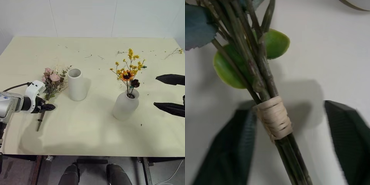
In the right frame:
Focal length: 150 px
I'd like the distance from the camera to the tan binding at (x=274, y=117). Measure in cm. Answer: ~8.6 cm
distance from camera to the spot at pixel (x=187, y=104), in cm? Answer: ~10.7 cm
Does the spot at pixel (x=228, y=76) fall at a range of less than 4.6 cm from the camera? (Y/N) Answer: N
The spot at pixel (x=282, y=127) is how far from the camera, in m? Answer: ~0.088 m
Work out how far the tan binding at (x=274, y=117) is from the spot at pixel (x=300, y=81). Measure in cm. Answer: ~4.0 cm
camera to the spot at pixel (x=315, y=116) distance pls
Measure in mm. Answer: ~111 mm
